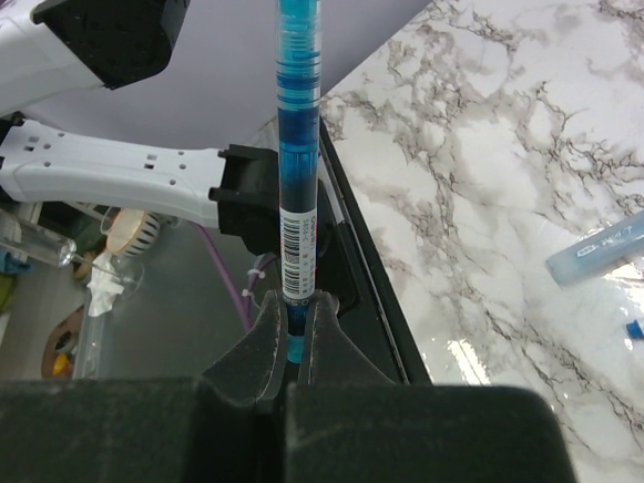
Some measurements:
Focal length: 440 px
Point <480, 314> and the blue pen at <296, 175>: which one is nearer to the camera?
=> That's the blue pen at <296, 175>.
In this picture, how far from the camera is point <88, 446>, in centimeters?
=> About 3.1 centimeters from the camera.
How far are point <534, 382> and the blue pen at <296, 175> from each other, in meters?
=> Best guess: 0.281 meters.
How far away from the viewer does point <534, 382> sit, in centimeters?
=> The depth is 30.6 centimeters.
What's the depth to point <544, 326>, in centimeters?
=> Roughly 31.8 centimeters.
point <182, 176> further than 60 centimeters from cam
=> no
